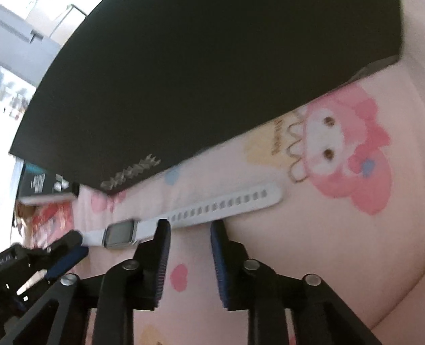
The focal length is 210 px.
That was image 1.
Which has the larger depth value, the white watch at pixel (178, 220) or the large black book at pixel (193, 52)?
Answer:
Looks like the white watch.
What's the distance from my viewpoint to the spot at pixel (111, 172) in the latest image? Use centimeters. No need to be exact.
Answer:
I'd say 16 centimetres.
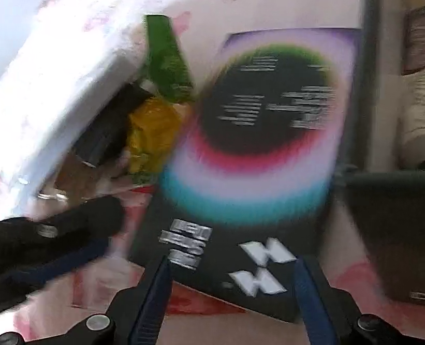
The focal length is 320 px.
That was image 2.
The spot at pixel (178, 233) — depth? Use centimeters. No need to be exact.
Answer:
16 centimetres from the camera.
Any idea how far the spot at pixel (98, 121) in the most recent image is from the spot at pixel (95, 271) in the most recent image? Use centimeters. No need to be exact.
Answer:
I get 11 centimetres.
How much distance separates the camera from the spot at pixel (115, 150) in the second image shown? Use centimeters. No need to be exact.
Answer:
24 centimetres.
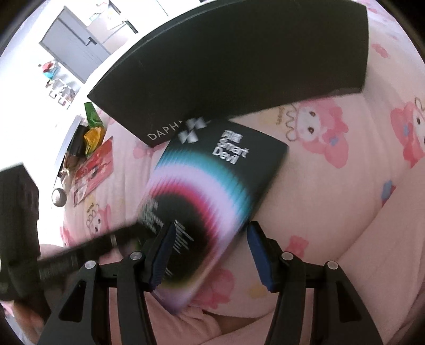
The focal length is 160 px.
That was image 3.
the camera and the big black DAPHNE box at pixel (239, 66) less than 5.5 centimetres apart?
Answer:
No
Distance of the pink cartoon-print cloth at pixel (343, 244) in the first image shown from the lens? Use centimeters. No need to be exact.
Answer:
I'd estimate 9 centimetres.
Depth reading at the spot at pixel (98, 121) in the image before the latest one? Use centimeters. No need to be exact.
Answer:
Roughly 21 centimetres from the viewpoint.
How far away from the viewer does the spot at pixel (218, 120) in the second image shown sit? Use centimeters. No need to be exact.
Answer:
Looks like 19 centimetres.
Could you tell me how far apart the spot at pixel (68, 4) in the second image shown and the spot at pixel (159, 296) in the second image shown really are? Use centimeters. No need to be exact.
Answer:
Around 105 centimetres, point to point.
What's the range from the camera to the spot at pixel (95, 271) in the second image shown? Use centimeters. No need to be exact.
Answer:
About 21 centimetres.
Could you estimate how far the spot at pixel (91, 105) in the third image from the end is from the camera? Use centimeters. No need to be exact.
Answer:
Estimated at 10 centimetres.
